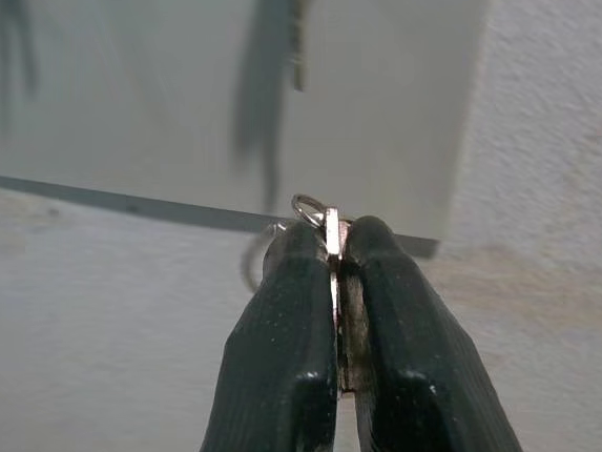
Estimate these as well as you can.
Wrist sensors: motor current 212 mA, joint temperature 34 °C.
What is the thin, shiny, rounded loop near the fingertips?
It is a small metal ring.

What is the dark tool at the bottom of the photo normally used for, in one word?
Grasping

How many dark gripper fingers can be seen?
Two fingers

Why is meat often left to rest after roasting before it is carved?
Resting helps the meat keep more of its juices when it is cut.

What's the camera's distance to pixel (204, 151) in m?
Approx. 0.186 m

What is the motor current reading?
The motor current is 212 mA.

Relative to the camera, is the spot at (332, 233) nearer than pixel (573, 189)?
Yep

